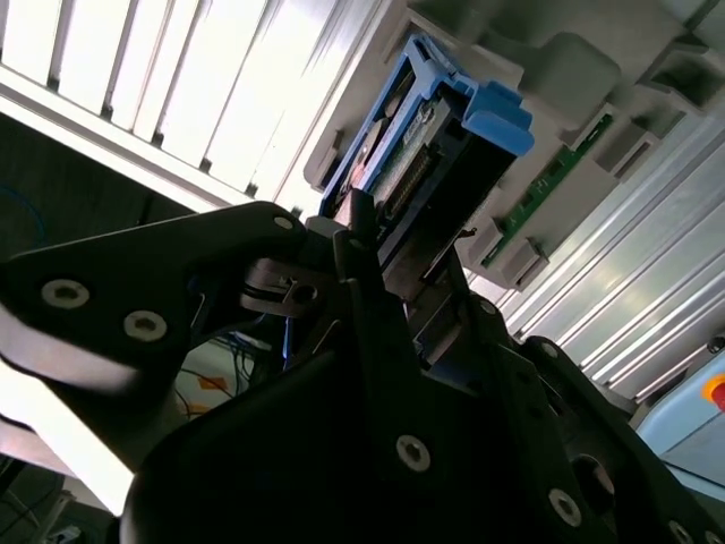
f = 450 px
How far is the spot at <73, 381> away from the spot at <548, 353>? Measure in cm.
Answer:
Around 10.7cm.
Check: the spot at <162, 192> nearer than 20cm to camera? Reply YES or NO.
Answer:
NO.
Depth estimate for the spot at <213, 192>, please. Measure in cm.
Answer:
Around 36.4cm.
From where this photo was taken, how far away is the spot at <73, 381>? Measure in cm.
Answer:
Around 6.5cm.
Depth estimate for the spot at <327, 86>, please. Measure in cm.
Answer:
Around 31.5cm.
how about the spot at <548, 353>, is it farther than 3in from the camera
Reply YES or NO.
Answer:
YES.
